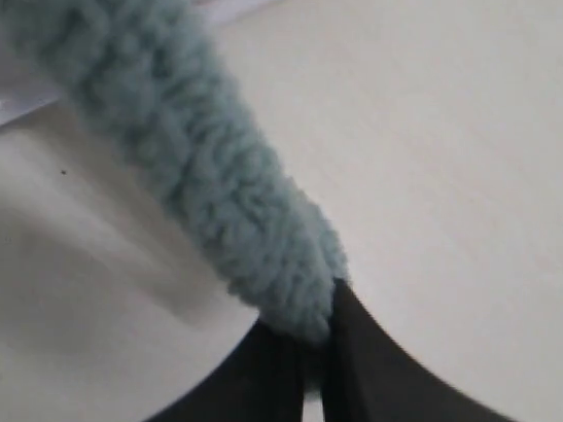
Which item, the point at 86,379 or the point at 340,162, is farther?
the point at 340,162

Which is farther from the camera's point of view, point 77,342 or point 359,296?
point 359,296

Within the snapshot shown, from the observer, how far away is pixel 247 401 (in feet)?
0.224

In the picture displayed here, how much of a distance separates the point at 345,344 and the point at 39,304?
109 mm

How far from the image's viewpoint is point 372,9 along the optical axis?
7.79 inches

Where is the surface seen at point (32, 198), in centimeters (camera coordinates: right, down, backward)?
(-7.3, -0.4, -15.2)

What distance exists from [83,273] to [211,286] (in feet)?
0.139

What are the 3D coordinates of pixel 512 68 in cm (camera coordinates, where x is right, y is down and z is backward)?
(10.8, -6.7, -23.7)

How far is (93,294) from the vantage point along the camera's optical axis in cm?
16.3

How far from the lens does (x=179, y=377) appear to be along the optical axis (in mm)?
179

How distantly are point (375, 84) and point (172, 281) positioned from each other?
0.109 m

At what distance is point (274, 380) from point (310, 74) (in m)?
0.137

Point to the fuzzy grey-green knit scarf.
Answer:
[201, 149]

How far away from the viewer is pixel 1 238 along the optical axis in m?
0.149

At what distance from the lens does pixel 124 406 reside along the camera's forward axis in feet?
0.561

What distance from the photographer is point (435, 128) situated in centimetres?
21.9

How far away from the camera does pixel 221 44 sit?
17.0 centimetres

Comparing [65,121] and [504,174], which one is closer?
[65,121]
